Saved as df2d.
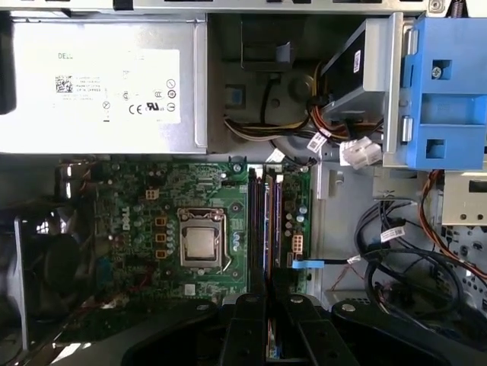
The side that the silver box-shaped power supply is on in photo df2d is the left.
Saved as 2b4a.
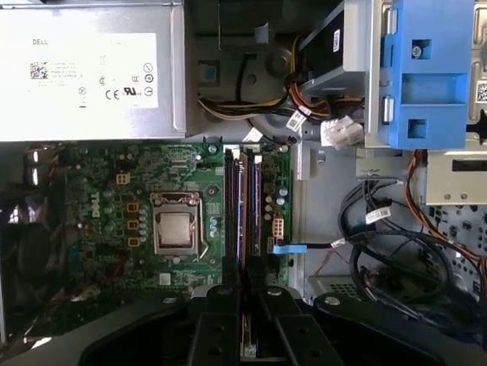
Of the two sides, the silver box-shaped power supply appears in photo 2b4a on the left.
